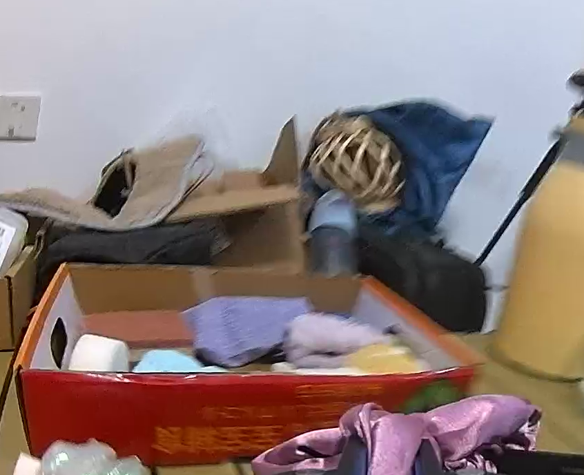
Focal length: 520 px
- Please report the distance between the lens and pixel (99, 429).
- 29.0cm.
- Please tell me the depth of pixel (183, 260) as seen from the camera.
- 57.5cm.
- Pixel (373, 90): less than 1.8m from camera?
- Yep.
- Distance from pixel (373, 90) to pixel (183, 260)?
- 75.2cm.
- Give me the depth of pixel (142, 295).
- 50.6cm.
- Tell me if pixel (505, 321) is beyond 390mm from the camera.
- Yep.
